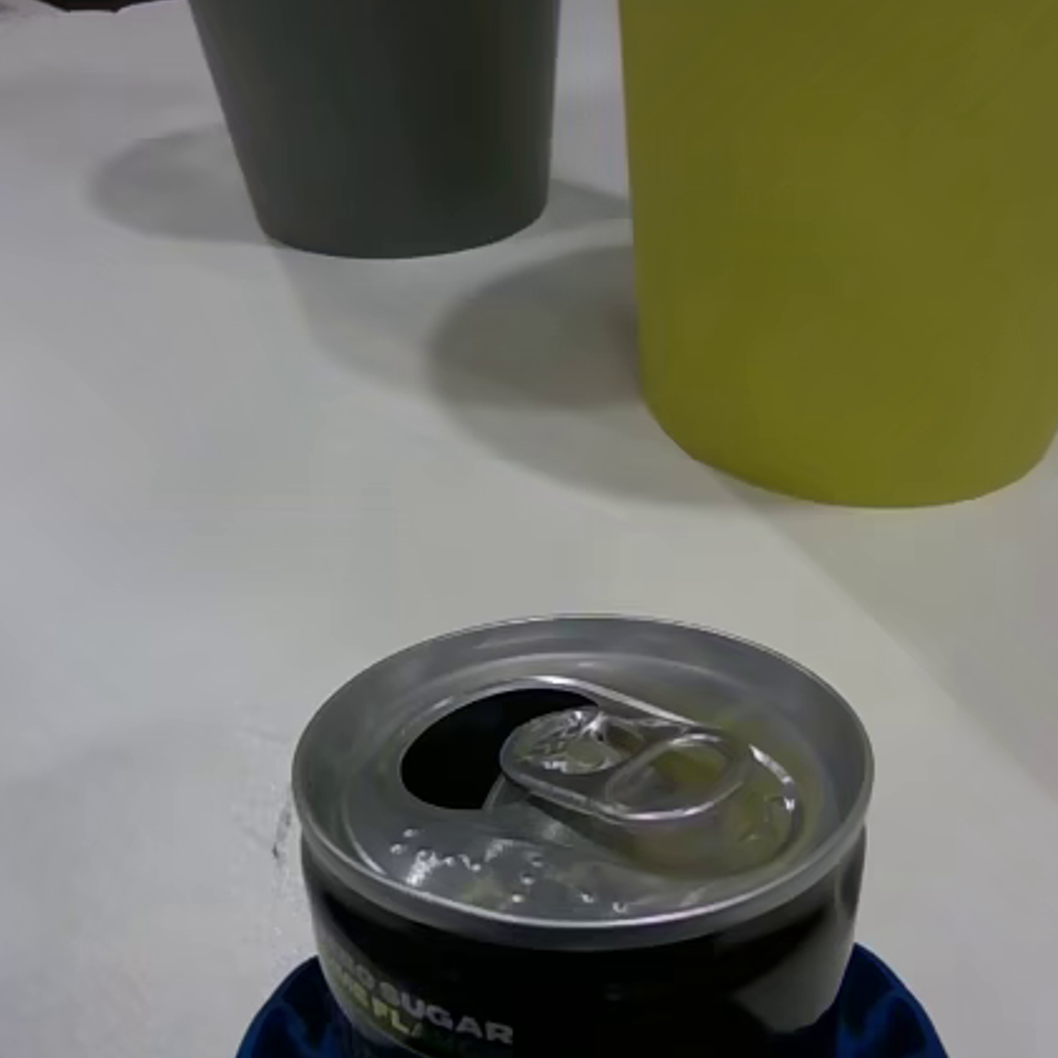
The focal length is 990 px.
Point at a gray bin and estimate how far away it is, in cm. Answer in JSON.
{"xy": [368, 18], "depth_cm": 39.9}
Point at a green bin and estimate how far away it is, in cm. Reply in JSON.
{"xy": [895, 141], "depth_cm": 24.1}
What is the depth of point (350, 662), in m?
0.27
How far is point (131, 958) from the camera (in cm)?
20.2
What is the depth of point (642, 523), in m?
0.32
